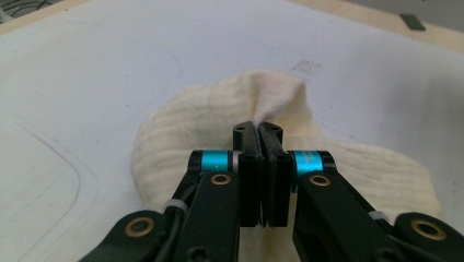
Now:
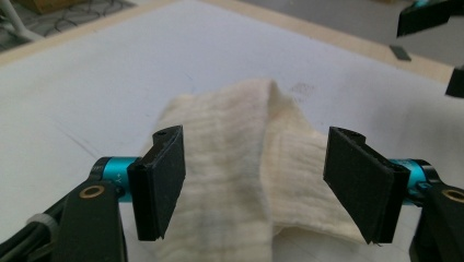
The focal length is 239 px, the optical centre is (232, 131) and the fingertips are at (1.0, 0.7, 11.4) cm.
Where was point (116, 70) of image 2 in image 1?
[91, 54]
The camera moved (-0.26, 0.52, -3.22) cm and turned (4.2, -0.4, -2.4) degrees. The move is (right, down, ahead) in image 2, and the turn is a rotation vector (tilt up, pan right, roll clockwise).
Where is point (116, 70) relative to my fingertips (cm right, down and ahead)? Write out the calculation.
Match in image 1: (91, 54)
Lens distortion: small
With the camera's turn undone = (91, 54) rotated by (-4.2, 0.4, 2.4) degrees = (99, 68)
Parallax in x = 99 - 116 = -17 px
Pixels from centre = 99 - 232 = -133 px
Depth = (focal length * move right - pixels from centre * move ahead) / parallax = (239 * (-0.26) - (-133) * (-3.22)) / (-17) = (-62.14 - 428.26) / (-17) = -490.4 / (-17) = 28.8 cm
Right of the camera = (x - centre x) * depth / focal length = (116 - 232) * 28.8 / 239 = -14.0 cm
Down from the camera = (y - centre y) * depth / focal length = (70 - 131) * 28.8 / 239 = -7.4 cm
Offset = (right, down, depth) - fingertips = (-14.0, -7.4, 28.8) - (1.0, 0.7, 11.4) = (-15.0, -8.1, 17.4) cm
If I closed now, would that point be between the fingertips? no
